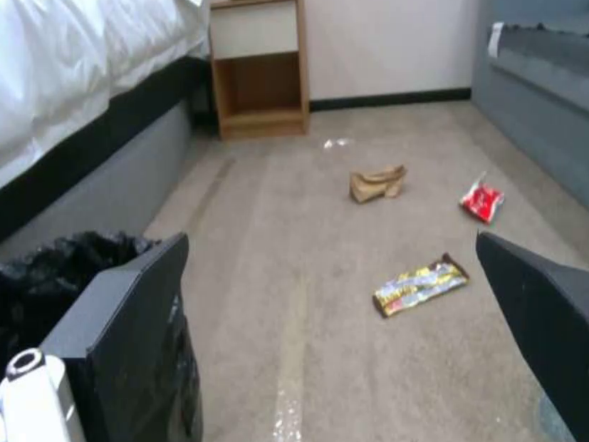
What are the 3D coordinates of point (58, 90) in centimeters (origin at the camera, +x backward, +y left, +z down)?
(-70.0, 46.4, -19.3)

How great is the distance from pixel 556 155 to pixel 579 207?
0.500 feet

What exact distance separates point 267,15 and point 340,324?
3.669ft

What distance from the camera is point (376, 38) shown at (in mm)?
1754

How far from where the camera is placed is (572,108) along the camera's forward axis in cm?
91.7

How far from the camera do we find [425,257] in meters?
0.814

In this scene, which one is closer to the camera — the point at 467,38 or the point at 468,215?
the point at 468,215

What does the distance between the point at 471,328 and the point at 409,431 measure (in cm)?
22.7

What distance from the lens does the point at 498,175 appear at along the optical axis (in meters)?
1.104

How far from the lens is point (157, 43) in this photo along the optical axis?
1.100 m

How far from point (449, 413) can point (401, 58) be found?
1.542m

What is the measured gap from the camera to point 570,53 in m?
0.924

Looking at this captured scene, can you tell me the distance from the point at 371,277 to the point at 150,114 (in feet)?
2.753

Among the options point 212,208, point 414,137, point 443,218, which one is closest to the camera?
point 443,218

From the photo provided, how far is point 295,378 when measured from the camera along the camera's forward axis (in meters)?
0.590

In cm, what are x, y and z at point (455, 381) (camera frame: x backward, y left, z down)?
(-55.4, -26.3, 19.6)

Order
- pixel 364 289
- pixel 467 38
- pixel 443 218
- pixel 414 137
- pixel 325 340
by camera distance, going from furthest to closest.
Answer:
pixel 467 38
pixel 414 137
pixel 443 218
pixel 364 289
pixel 325 340

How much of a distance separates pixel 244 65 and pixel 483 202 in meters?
1.305

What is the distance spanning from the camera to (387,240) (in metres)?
0.889

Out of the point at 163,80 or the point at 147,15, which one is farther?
the point at 163,80

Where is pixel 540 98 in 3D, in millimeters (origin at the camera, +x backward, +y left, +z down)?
(-1073, -768, -287)

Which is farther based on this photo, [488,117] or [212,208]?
[488,117]

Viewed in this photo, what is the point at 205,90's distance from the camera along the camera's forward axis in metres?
1.883
